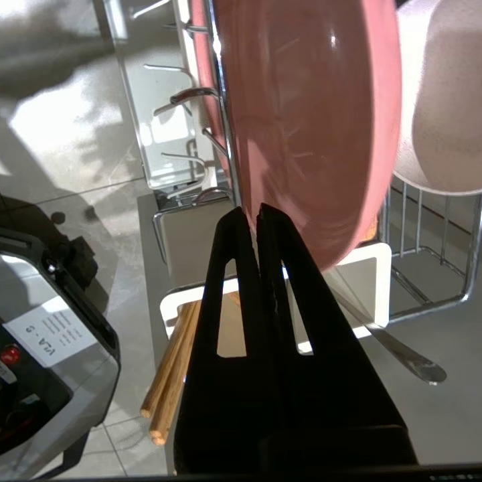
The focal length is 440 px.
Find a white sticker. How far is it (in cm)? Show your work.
Pixel: (48, 329)
Edges: (25, 347), (78, 318)
Size in pixels = √((78 − 25)² + (347 − 318)²) = 60 px
Physical size ≈ 9.3 cm
Depth = focal length × physical size / size in pixels = 440 × 9.3 / 60 = 68.2 cm
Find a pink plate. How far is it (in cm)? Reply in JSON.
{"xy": [337, 132], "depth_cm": 16.6}
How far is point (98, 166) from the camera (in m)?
0.812
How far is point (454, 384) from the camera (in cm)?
28.4
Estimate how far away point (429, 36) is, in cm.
24.5
